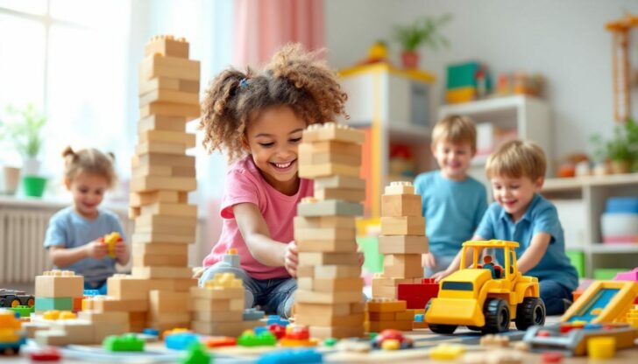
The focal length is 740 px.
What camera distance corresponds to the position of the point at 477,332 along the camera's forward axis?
5.58 feet

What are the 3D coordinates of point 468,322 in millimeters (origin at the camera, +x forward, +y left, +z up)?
(1573, -317, -298)

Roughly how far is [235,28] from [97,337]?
3.46m

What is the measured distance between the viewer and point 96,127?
4320mm

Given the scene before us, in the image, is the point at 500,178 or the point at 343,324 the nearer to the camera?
the point at 343,324

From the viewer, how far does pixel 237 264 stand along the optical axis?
6.19ft

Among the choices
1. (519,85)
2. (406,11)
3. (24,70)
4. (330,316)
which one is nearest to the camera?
(330,316)

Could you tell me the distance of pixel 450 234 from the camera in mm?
3166

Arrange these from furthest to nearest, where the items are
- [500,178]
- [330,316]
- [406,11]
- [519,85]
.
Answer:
1. [406,11]
2. [519,85]
3. [500,178]
4. [330,316]

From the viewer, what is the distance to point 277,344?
4.58 ft

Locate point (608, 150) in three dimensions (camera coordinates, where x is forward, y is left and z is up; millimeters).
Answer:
(4430, -1730, 186)

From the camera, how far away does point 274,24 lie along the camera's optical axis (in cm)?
473

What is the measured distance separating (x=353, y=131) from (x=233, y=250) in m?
0.56

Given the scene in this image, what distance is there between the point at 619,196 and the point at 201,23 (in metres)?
2.76

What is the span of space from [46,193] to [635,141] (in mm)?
3395

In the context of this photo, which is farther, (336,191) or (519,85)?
(519,85)

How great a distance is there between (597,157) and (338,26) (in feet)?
6.62

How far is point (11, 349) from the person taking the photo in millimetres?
1290

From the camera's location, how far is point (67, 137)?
13.9 feet

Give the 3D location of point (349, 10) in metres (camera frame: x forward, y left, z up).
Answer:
(5.47, -0.22, 1.26)

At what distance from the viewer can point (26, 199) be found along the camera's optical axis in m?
3.77

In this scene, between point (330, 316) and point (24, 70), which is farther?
point (24, 70)

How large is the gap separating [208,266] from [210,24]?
2641mm
